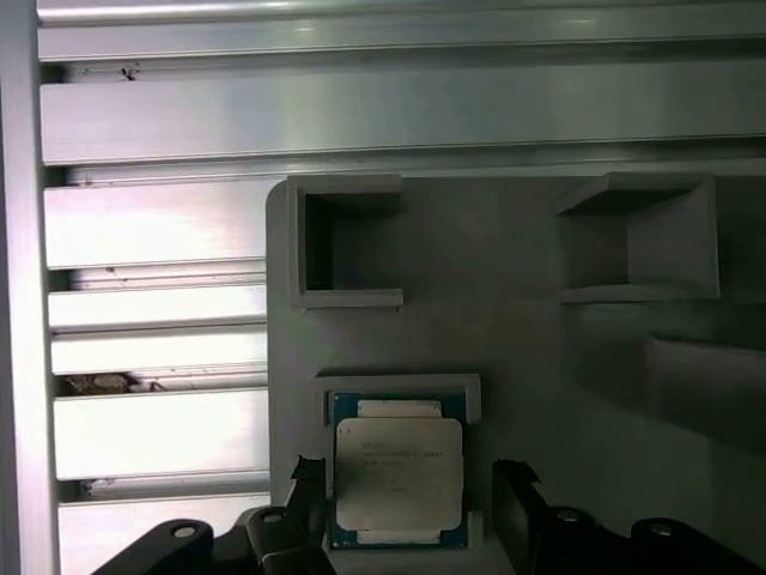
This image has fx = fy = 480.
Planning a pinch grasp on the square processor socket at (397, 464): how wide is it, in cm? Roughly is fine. 4 cm
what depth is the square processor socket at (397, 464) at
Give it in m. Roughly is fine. 0.16 m
